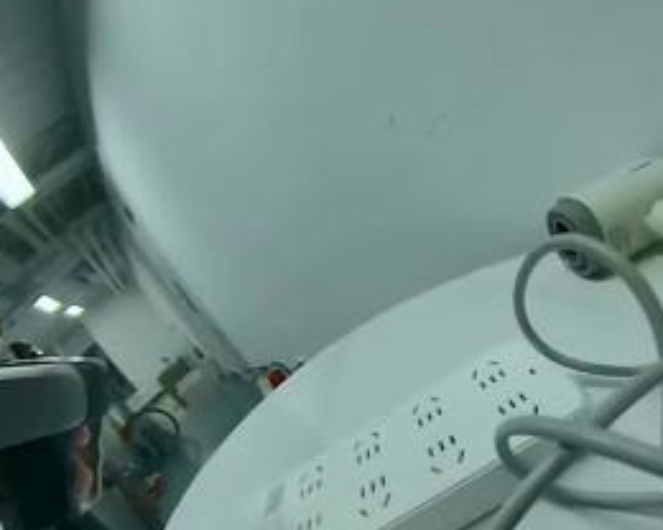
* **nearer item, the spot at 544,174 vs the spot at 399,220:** the spot at 544,174
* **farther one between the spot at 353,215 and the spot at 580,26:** the spot at 353,215
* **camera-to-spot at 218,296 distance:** 89 inches
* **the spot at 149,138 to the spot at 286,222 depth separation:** 25 inches
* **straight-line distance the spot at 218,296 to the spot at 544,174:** 82 inches
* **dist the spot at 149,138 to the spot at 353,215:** 50 inches
